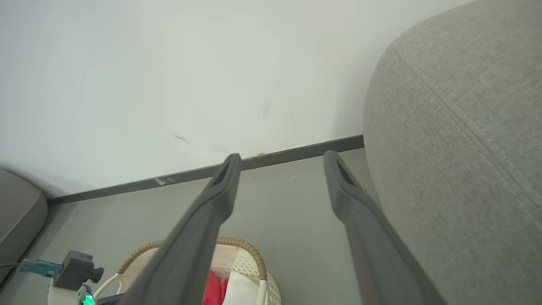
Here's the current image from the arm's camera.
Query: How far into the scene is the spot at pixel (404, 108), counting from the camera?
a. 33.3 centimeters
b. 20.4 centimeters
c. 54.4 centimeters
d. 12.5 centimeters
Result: b.
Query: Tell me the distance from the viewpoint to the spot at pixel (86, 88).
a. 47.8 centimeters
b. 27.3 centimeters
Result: a.
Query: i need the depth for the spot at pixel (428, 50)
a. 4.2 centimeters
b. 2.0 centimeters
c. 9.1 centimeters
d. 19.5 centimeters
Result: d.
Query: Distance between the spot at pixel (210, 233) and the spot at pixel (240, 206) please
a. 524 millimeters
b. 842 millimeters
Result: a.
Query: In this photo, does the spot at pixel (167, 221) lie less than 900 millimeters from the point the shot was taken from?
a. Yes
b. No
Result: a.
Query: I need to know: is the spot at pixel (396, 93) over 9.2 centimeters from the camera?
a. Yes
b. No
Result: a.
